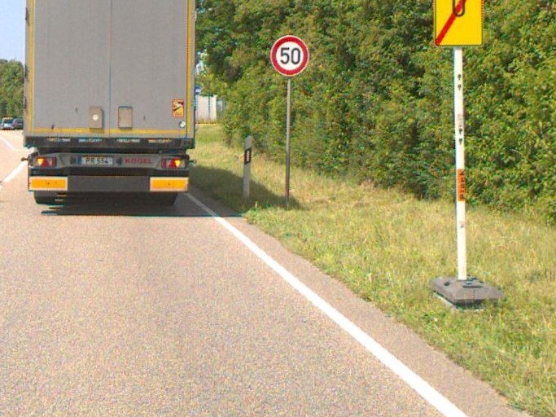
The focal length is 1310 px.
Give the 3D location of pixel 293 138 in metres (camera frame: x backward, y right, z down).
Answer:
(-32.81, 0.37, -1.67)

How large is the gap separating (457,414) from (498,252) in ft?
21.2

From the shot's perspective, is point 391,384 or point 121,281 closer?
point 391,384

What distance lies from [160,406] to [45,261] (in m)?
6.74

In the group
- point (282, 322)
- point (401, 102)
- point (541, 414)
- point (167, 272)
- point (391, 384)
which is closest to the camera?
point (541, 414)

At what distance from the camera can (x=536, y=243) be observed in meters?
13.5

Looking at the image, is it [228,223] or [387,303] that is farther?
[228,223]

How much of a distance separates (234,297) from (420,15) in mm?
12194

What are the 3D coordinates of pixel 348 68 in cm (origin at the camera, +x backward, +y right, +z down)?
(-2697, 144, -271)

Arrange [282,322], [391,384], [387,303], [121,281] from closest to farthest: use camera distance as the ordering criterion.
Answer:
[391,384] < [282,322] < [387,303] < [121,281]

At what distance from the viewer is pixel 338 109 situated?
1085 inches

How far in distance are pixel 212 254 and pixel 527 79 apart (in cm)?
487

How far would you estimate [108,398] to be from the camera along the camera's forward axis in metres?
7.18

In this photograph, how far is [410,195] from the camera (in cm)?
2208

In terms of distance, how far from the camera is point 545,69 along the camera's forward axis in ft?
54.2

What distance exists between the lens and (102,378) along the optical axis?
7774mm

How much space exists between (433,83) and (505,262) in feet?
28.2

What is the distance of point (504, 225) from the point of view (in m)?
15.3

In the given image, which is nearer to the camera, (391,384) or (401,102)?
(391,384)

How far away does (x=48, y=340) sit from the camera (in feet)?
29.2

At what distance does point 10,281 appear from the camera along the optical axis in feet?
38.8

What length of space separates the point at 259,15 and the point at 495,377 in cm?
3349

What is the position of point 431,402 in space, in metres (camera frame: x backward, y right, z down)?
(-7.25, 0.81, 0.98)
